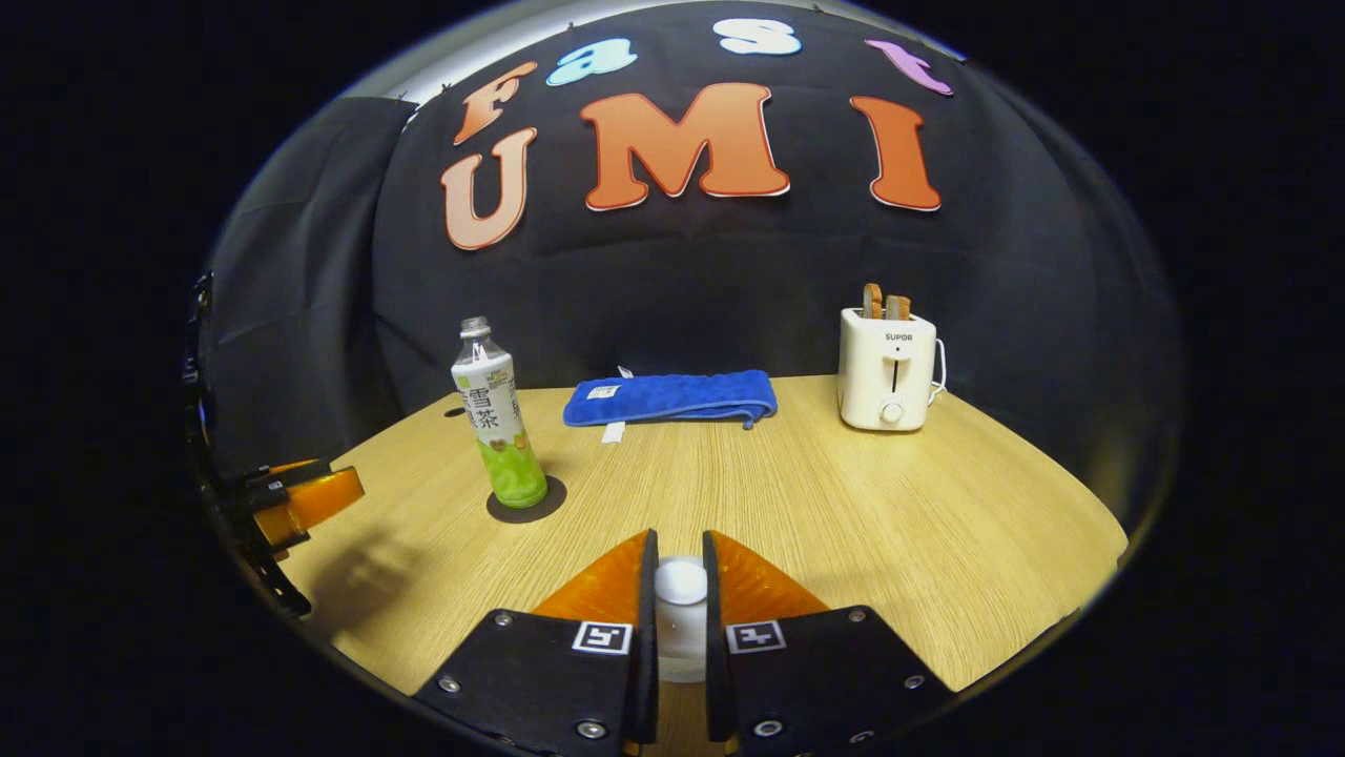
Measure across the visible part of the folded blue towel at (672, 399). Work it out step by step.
Real size ≈ 37.5 cm
Endpoints: (564, 410), (774, 390)
Size in the image = √((774 - 564)² + (410 - 390)²) = 211 px
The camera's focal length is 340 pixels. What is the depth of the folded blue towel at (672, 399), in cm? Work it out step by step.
Depth = focal length × real size / size in the image = 340 × 37.5 / 211 = 60.4 cm
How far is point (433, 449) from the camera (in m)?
0.482
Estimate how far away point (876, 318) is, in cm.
45.9
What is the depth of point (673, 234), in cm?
58.4
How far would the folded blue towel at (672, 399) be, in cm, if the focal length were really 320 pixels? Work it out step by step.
Depth = focal length × real size / size in the image = 320 × 37.5 / 211 = 56.9 cm
